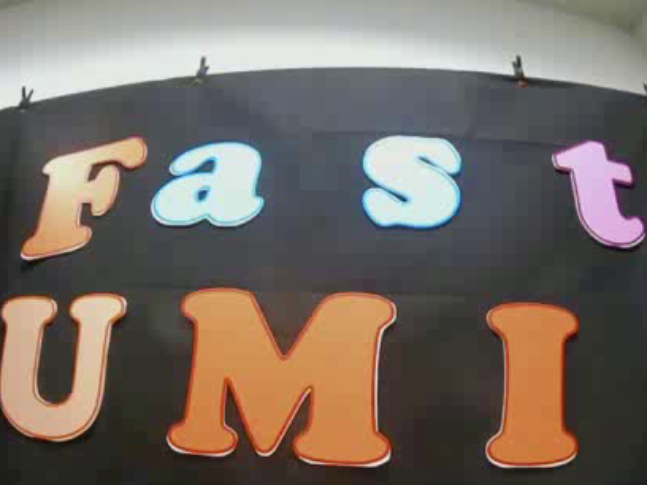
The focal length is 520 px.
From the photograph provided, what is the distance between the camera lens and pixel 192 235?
100.0cm

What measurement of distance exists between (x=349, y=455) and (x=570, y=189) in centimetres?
71.0

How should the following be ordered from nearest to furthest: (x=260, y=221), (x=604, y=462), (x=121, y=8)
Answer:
(x=604, y=462)
(x=260, y=221)
(x=121, y=8)

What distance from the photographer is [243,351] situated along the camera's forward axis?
2.806 feet

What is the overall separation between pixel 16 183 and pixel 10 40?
3.880ft

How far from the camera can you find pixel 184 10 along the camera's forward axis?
5.679 ft

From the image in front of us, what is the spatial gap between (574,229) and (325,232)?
468mm

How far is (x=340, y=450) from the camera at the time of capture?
75.2cm

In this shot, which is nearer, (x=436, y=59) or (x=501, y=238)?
(x=501, y=238)

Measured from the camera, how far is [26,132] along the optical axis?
1288 millimetres

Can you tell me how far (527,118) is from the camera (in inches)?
41.78

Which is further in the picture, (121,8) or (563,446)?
(121,8)

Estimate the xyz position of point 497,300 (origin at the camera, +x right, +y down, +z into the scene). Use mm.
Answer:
(297, 105, 851)

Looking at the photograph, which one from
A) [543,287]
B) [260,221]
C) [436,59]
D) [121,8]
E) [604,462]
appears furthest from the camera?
[121,8]

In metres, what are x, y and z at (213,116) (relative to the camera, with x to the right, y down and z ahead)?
(-0.253, -0.347, 1.173)

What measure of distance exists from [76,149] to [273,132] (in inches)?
20.13

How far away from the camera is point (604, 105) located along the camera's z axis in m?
1.06

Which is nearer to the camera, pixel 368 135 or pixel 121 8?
pixel 368 135

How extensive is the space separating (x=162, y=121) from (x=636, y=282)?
43.29 inches

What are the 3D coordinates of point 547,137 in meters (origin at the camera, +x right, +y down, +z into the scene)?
(0.468, -0.279, 1.026)

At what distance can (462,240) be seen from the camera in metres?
0.92

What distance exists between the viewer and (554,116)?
1056mm

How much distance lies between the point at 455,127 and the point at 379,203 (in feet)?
0.92
